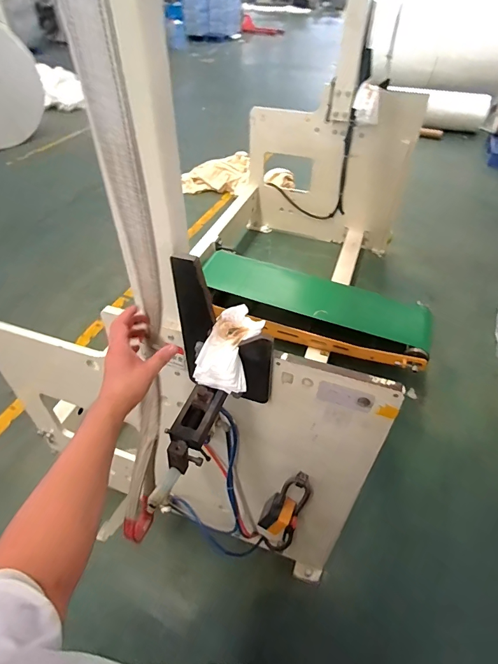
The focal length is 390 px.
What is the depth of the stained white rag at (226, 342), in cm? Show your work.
Edges: (243, 304), (219, 390)
Physical size ~ 19.2 cm
Apparent size = sqrt((243 - 219)**2 + (390 - 304)**2) = 89 px
Depth = focal length * physical size / apparent size = 390 * 19.2 / 89 = 84.1 cm
